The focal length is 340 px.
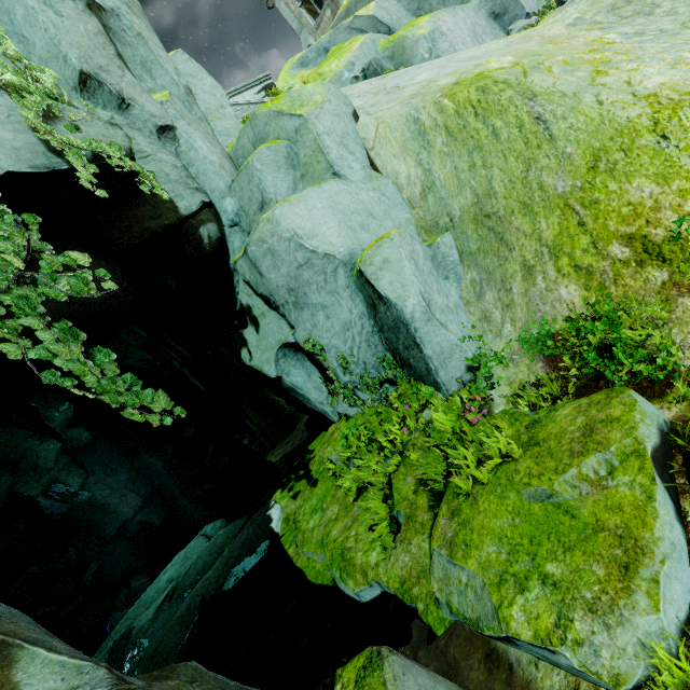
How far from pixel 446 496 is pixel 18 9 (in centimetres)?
906

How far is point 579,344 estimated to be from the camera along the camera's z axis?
4.66 meters

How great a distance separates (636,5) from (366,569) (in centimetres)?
1067

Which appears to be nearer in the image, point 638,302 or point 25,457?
point 638,302

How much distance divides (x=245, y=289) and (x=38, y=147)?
416cm

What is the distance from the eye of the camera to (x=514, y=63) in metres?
5.62

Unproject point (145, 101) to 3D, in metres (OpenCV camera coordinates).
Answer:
(-3.48, -4.23, 6.01)

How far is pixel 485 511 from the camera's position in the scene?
11.4 ft

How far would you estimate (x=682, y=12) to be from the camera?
18.8 feet

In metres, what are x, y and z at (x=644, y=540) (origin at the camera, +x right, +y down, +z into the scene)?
(2.10, 1.37, 2.42)

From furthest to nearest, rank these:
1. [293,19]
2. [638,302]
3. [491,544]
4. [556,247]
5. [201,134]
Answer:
[293,19], [201,134], [556,247], [638,302], [491,544]

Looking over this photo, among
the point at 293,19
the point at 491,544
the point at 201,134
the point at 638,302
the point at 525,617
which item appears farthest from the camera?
the point at 293,19

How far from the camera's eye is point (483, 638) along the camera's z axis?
3.12 metres

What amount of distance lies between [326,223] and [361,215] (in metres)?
0.72

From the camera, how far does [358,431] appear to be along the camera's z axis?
694 cm

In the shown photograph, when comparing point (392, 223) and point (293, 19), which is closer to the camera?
point (392, 223)

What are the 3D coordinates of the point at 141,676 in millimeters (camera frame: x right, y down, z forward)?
(-1590, 2594, 2699)

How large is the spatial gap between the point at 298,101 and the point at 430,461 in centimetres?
697

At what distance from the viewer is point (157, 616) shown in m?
10.4

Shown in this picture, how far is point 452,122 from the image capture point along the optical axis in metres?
5.71

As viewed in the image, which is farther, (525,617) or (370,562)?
(370,562)

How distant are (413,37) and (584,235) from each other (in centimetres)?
1394

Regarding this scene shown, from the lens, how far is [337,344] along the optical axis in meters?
6.80
